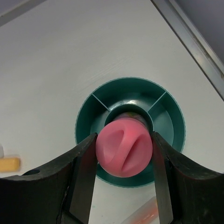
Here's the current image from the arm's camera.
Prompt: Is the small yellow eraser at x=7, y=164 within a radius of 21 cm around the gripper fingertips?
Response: Nope.

